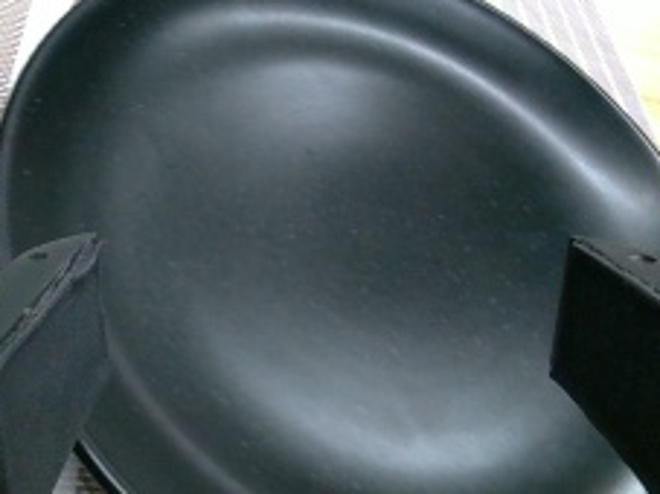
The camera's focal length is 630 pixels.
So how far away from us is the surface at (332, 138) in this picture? 20.7 cm, roughly.
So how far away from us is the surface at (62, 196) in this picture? 14.6 cm, roughly.
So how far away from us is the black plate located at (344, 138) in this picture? 20.8 cm, roughly.
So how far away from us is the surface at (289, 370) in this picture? 16.2 cm, roughly.
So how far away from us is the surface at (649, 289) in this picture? 8.5 cm, roughly.
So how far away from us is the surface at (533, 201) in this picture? 21.9 cm, roughly.
